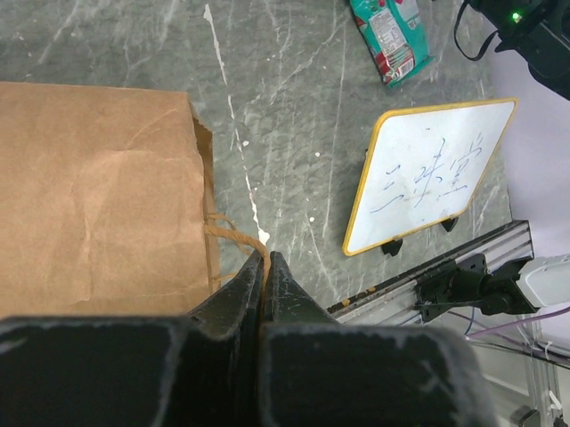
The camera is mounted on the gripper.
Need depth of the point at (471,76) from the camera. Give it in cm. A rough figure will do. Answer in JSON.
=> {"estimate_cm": 69}
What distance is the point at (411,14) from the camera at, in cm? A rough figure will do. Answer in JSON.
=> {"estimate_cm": 55}
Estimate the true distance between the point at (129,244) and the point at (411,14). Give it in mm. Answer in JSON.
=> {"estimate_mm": 582}
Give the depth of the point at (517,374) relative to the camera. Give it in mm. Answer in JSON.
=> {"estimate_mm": 871}
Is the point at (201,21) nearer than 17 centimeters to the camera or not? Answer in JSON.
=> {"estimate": false}
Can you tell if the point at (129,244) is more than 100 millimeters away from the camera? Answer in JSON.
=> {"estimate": true}
